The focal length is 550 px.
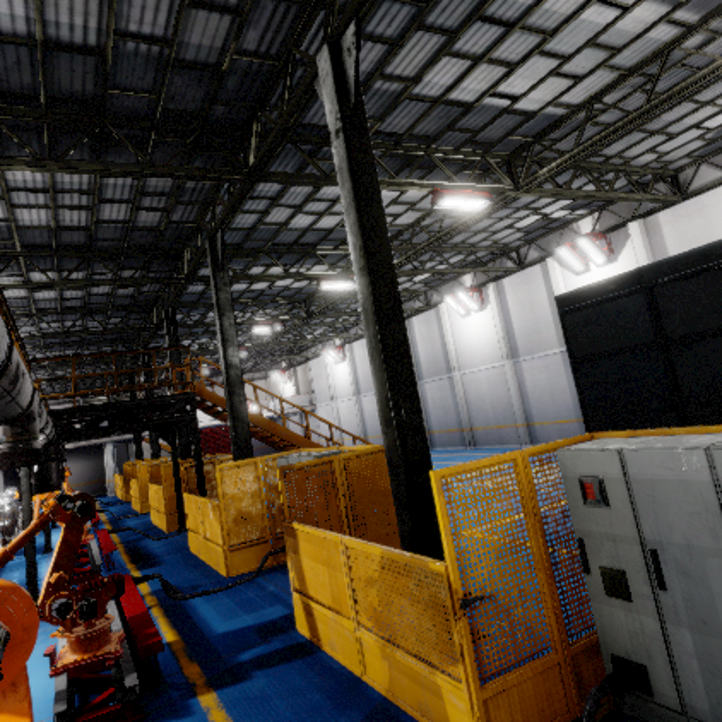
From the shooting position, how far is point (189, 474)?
50.2ft

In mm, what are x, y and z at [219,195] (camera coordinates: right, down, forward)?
(-3642, -4281, 13666)

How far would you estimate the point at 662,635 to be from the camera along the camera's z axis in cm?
448

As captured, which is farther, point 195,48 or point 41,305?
point 41,305

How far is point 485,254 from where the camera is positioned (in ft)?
84.6

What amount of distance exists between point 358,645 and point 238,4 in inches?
350

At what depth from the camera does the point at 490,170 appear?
15.7 m

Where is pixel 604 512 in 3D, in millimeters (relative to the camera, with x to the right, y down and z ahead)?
(2046, 1252, 4794)

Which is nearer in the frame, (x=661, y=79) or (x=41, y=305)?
(x=661, y=79)

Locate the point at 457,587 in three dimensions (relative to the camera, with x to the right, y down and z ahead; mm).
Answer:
(775, 1816, 4628)

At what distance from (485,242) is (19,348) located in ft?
59.7

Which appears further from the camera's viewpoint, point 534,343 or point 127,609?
point 534,343

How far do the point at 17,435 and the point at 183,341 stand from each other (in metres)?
31.5

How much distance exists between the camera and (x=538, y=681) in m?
4.87

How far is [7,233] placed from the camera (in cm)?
1447

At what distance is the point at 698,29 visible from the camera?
10400 millimetres

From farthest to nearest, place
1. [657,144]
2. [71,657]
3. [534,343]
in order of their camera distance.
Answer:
[534,343] → [657,144] → [71,657]

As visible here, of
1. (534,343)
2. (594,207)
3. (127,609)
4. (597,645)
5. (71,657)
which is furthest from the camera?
(534,343)

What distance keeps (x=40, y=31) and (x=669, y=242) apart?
1933 cm

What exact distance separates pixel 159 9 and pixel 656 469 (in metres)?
8.72

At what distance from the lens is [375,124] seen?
1205 cm

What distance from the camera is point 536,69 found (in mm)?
11064

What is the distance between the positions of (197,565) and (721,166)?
19.3 metres
